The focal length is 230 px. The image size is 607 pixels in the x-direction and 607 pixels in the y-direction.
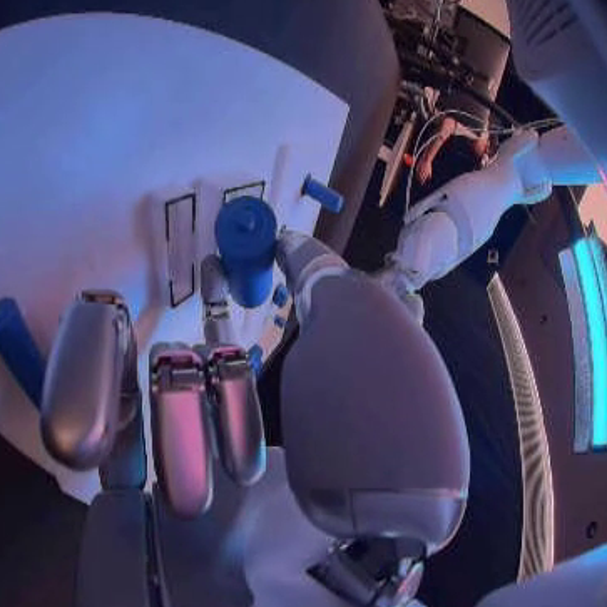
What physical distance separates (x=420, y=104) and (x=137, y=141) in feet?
4.96

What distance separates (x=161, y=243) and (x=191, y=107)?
59 millimetres

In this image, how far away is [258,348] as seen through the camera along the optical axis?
33.9 cm

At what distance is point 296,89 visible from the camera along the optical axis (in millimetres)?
156

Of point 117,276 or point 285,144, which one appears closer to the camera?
point 117,276

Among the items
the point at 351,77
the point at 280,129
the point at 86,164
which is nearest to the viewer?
the point at 86,164

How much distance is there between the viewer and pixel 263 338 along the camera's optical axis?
0.36 metres

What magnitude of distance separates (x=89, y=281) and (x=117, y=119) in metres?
0.06

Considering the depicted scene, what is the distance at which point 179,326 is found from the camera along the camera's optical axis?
151 millimetres

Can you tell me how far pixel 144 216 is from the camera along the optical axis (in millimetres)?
90

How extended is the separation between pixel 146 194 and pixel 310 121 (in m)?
0.17

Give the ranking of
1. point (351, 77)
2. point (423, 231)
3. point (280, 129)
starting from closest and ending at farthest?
point (280, 129)
point (351, 77)
point (423, 231)

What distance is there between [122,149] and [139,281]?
0.192 feet

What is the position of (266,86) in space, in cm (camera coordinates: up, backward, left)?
(11.9, -12.6, 2.0)

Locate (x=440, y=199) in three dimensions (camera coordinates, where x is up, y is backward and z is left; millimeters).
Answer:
(160, -383, -267)

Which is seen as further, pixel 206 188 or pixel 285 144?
pixel 285 144

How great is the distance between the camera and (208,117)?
0.10 m

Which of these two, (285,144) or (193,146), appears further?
(285,144)

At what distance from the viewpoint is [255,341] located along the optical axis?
0.33 m

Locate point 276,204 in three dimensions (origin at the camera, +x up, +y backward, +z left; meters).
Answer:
(0.074, -0.204, 0.024)

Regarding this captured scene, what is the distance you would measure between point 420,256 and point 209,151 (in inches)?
13.37

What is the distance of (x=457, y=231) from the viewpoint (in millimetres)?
362

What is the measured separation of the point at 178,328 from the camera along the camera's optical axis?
0.493 feet
